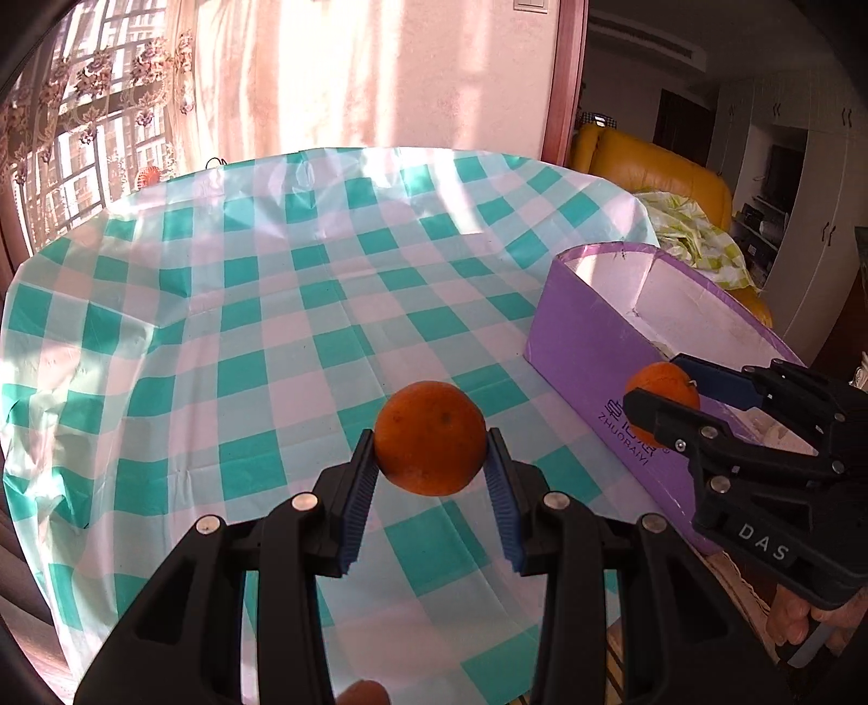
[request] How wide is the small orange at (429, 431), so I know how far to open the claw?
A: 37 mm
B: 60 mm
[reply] A
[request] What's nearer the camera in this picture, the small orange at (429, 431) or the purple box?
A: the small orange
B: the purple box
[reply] A
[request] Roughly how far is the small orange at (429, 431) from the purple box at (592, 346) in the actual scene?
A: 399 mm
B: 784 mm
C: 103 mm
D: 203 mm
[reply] D
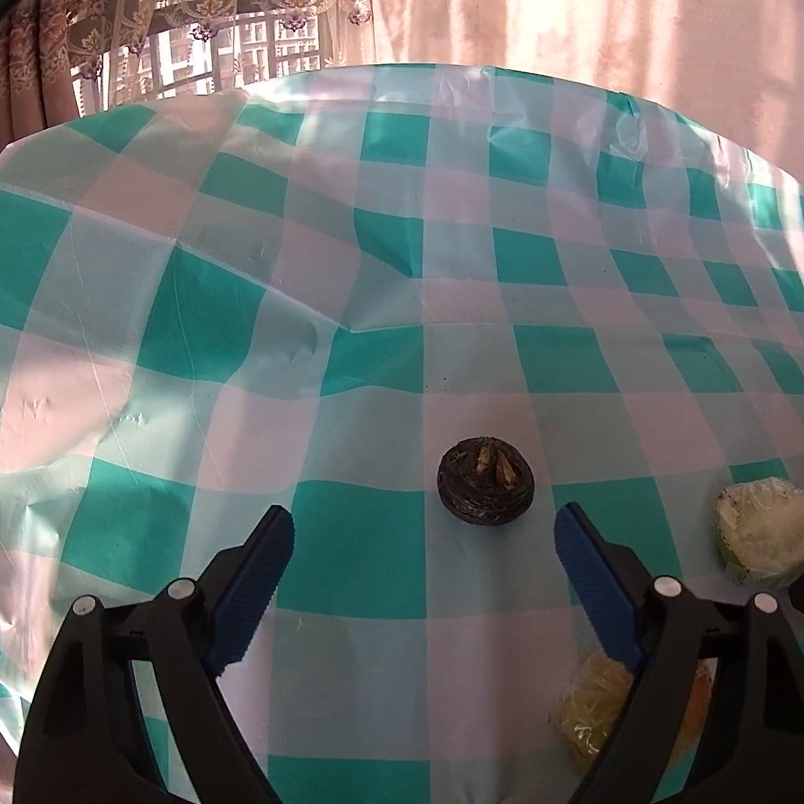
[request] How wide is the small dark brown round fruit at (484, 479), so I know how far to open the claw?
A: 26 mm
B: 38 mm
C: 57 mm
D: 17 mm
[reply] B
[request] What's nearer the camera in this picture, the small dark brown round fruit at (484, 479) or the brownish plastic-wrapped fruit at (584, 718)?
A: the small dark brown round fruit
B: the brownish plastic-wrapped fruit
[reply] B
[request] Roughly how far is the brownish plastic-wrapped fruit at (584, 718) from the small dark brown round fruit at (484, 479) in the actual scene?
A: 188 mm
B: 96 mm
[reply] B
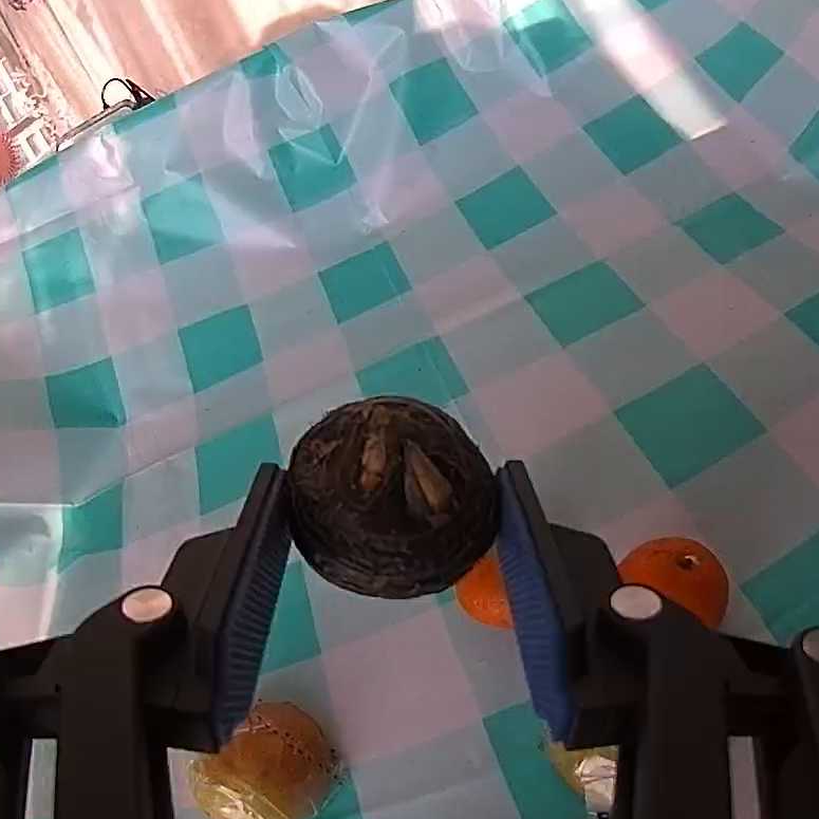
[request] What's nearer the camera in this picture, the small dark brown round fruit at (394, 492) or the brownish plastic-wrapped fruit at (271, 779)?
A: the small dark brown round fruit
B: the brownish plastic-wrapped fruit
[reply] A
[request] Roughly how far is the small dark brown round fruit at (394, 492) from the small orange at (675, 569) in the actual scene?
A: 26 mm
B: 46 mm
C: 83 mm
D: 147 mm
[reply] D
